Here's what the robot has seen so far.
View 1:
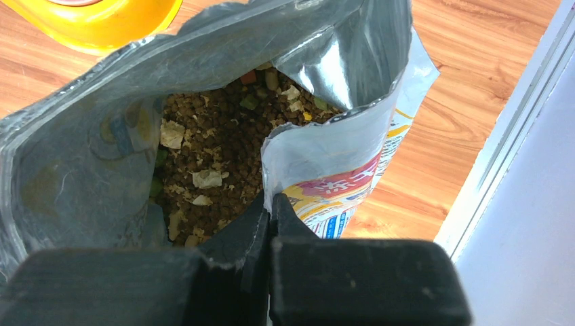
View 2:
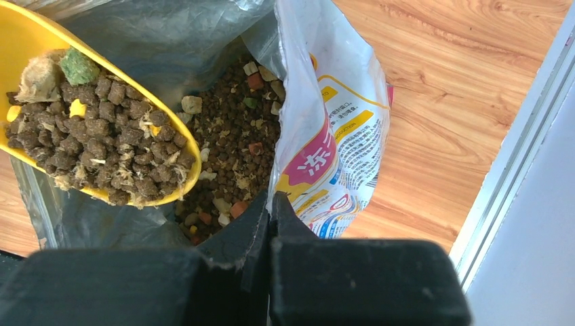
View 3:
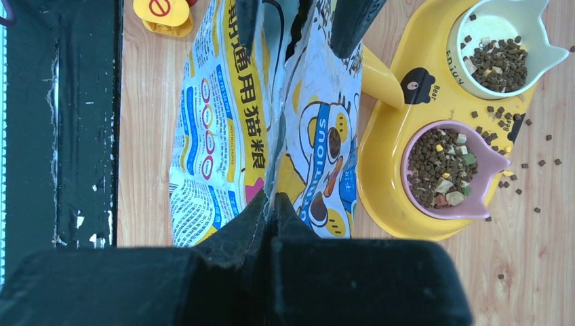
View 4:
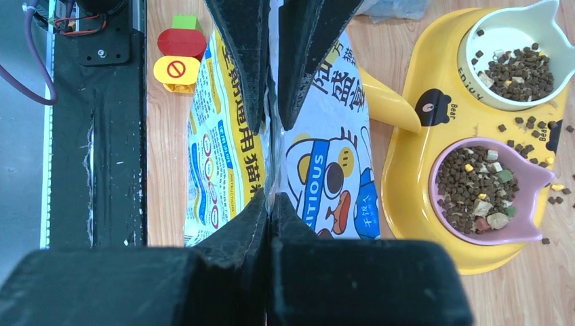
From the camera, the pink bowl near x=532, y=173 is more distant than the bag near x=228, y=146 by 0.15 meters.
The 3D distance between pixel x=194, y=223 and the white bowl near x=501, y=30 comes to 0.46 meters.
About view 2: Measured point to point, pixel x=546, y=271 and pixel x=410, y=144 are 0.24 meters apart.
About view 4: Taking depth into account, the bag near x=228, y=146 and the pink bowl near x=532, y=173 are 0.36 meters apart.
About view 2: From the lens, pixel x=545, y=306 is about 0.37 meters away.
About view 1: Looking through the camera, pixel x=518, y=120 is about 0.40 meters away.
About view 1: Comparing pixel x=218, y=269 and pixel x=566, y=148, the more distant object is pixel x=566, y=148.
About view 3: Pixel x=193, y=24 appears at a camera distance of 0.37 meters.
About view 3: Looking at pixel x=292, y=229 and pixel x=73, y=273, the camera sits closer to pixel x=73, y=273.
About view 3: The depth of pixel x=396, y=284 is 0.03 meters.
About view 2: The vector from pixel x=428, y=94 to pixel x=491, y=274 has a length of 0.31 meters.
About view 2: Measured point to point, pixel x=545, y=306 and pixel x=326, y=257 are 0.50 meters apart.
